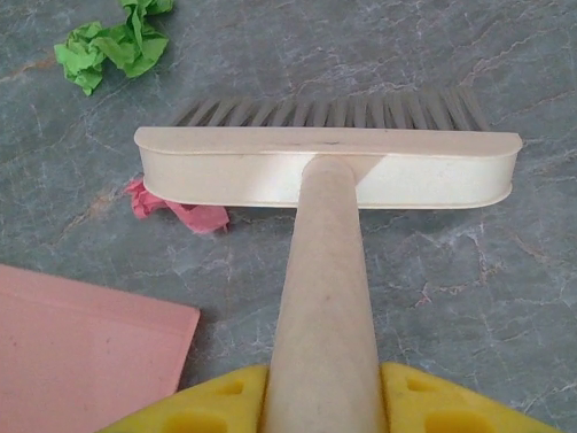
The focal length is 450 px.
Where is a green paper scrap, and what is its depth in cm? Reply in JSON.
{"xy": [132, 45], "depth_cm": 25.3}
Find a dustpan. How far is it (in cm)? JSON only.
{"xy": [61, 357], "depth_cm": 25.4}
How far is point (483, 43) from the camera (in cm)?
24.7
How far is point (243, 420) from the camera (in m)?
0.07
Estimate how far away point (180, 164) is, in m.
0.17
